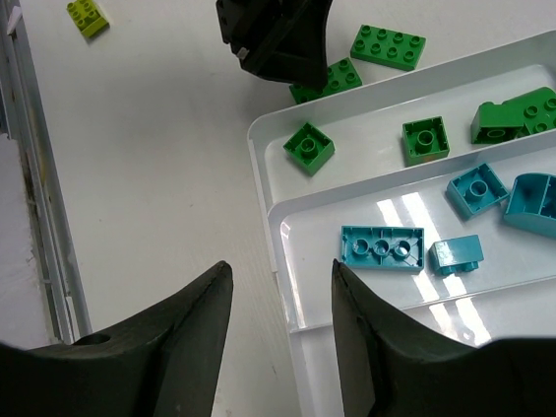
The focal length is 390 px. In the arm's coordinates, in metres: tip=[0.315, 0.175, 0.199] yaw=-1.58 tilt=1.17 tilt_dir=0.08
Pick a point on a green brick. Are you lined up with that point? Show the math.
Green brick: pixel (379, 45)
Spot straight below the gripper: (331, 307)
Error right in the image ≈ 0.050 m
Error up in the image ≈ 0.237 m
Image right, in the arm's axes = (cos(yaw), sin(yaw)) = (cos(-1.58), sin(-1.58)) = (-0.009, -1.000)
Image up, in the arm's axes = (-sin(yaw), cos(yaw)) = (1.000, -0.009)
Move = error right × image right + error up × image up = 0.050 × (-0.009, -1.000) + 0.237 × (1.000, -0.009) = (0.237, -0.052) m
Target = tip + move = (0.315, 0.175) + (0.237, -0.052) = (0.552, 0.123) m
Length of the move = √(0.237² + (-0.052)²) = 0.243 m
Lined up (within 0.02 m)? 0.243 ≥ 0.02, so no
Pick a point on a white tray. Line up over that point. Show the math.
White tray: pixel (363, 187)
Spot straight below the gripper: (331, 307)
Error right in the image ≈ 0.030 m
Error up in the image ≈ 0.097 m
Image right, in the arm's axes = (cos(yaw), sin(yaw)) = (cos(-1.58), sin(-1.58)) = (-0.009, -1.000)
Image up, in the arm's axes = (-sin(yaw), cos(yaw)) = (1.000, -0.009)
Move = error right × image right + error up × image up = 0.030 × (-0.009, -1.000) + 0.097 × (1.000, -0.009) = (0.097, -0.031) m
Target = tip + move = (0.315, 0.175) + (0.097, -0.031) = (0.412, 0.144) m
Length of the move = √(0.097² + (-0.031)²) = 0.102 m
Lined up already (within 0.02 m)? 0.102 ≥ 0.02, so no
